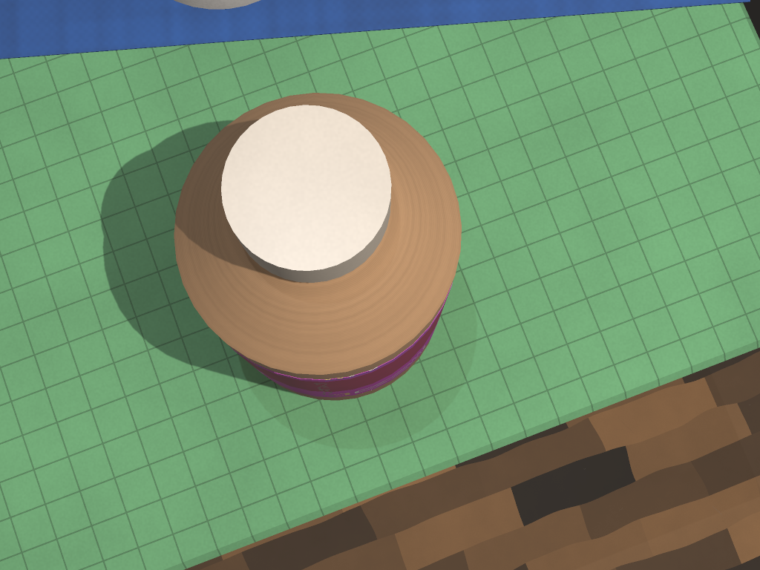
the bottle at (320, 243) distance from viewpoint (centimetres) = 20.6
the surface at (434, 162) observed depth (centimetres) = 24.5
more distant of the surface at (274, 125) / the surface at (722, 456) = surface at (722, 456)
